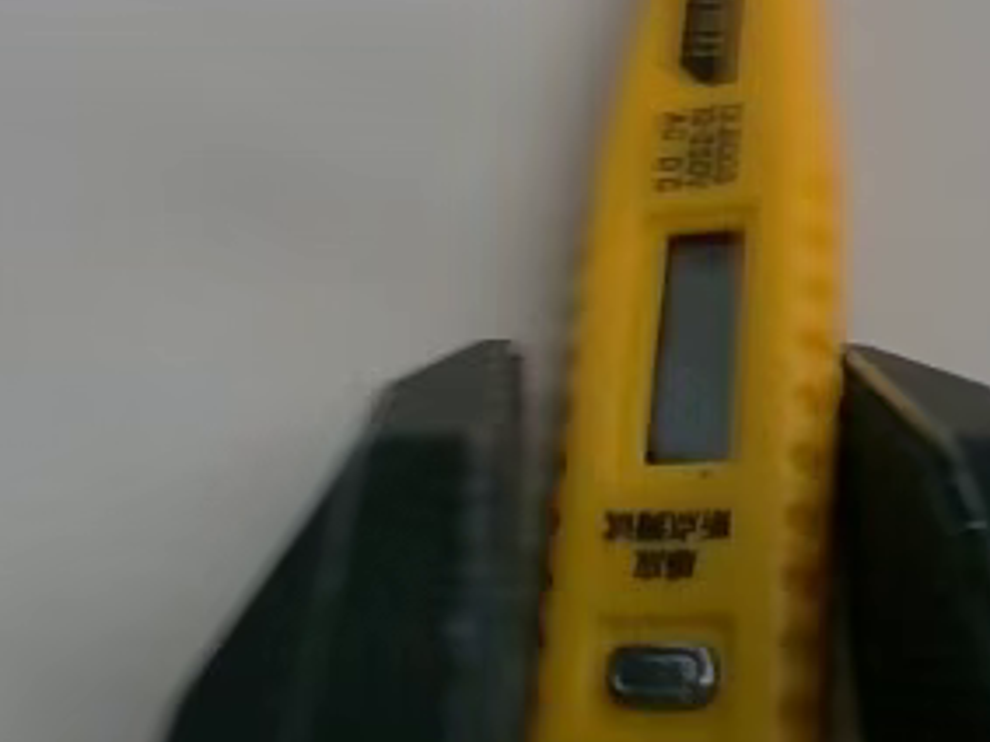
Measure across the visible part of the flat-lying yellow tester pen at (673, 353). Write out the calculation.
Real size: about 1.8 cm
Endpoints: (575, 349), (837, 361)
Size in the image = sqrt((837 - 575)^2 + (361 - 349)^2) = 262 px
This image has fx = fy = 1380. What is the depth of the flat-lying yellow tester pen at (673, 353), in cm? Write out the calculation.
Distance = focal length * real size / size in the image = 1380 * 1.8 / 262 = 9.5 cm
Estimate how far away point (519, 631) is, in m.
0.08
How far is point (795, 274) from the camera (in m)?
0.09
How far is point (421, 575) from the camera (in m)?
0.07
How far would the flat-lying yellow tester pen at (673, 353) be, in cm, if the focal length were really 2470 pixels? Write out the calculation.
Distance = focal length * real size / size in the image = 2470 * 1.8 / 262 = 17.0 cm
